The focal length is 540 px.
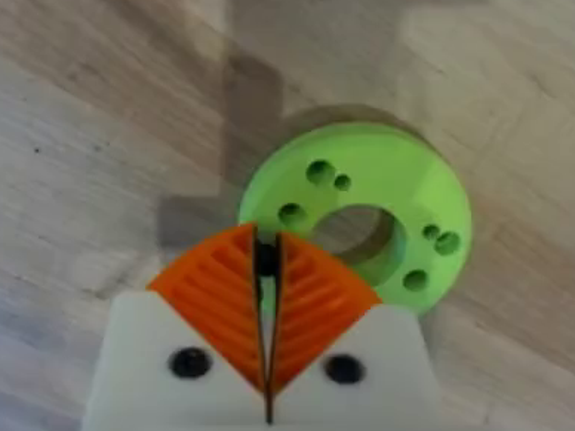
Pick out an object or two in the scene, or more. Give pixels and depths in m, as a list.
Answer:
- disc [400,211]: 0.210 m

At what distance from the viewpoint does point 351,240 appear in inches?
8.69

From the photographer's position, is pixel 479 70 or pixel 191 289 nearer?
pixel 191 289

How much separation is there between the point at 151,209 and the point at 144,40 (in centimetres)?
6.3

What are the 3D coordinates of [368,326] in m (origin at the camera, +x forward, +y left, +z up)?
(0.160, -0.023, -0.033)

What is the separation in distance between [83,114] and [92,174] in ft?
0.074

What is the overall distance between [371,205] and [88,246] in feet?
0.375

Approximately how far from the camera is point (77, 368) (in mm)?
238

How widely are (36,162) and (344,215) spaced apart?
0.119 meters

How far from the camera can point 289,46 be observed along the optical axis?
0.191m

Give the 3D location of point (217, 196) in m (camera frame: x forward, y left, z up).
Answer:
(0.211, 0.028, 0.007)

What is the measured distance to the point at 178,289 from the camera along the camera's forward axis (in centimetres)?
16.6

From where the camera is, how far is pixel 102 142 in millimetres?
198

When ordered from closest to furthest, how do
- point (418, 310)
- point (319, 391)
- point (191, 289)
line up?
point (319, 391)
point (191, 289)
point (418, 310)

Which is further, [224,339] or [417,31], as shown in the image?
[417,31]

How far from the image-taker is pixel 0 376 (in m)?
0.236

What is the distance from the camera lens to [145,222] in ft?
0.698

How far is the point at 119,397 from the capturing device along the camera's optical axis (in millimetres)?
126
